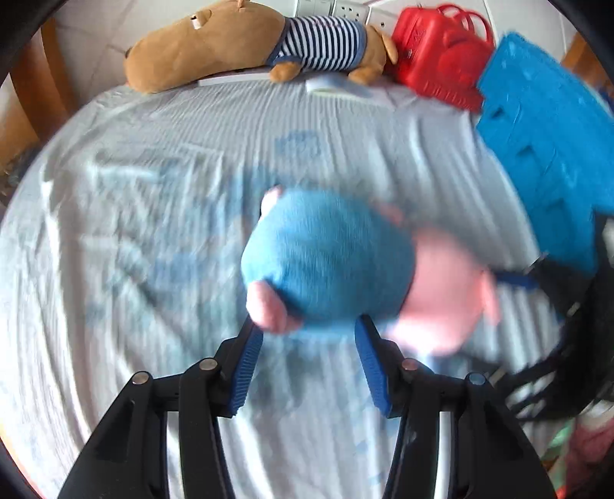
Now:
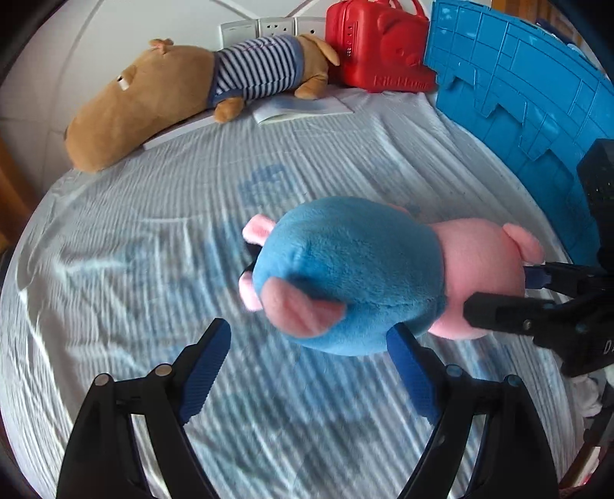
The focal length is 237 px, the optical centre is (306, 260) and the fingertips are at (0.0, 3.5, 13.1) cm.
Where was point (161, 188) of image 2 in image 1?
[206, 122]
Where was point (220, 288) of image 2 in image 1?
[235, 214]
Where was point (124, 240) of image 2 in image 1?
[162, 157]
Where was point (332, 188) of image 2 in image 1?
[354, 164]
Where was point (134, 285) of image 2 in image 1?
[160, 194]
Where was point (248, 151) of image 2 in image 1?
[291, 113]
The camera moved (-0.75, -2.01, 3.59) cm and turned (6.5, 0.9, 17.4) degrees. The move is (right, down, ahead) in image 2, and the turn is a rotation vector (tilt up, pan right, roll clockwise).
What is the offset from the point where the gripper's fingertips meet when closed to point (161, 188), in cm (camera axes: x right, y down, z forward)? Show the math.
Match in image 1: (206, 122)
Lens distortion: too large to triangulate
Depth by eye ≈ 25.0 cm
Right of the camera ≈ -18.4 cm
Down from the camera ≈ -9.1 cm
From the fingertips = (right, down, depth) - fingertips = (-18.4, -9.1, 25.0) - (0.0, 3.5, 13.1) = (-18.4, -12.6, 11.9) cm
Would closing now pinch that exact spot? no
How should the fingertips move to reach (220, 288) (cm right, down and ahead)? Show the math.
Match in image 1: (235, 214)
Lens distortion: too large to triangulate
Depth by eye ≈ 18.8 cm
Right of the camera ≈ -7.1 cm
Down from the camera ≈ 2.4 cm
From the fingertips = (right, down, depth) - fingertips = (-7.1, 2.4, 18.8) - (0.0, 3.5, 13.1) = (-7.1, -1.1, 5.7) cm
Would closing now pinch that exact spot? no
